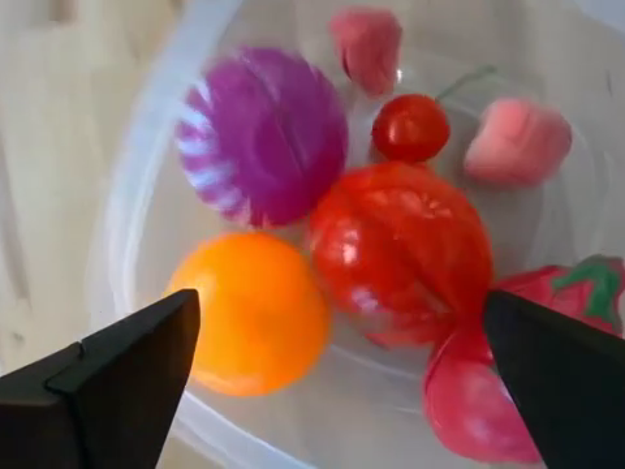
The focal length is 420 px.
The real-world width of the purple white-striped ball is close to five centimetres.
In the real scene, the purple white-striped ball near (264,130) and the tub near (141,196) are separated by eight centimetres, point to point.
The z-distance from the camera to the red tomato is eleven centimetres.
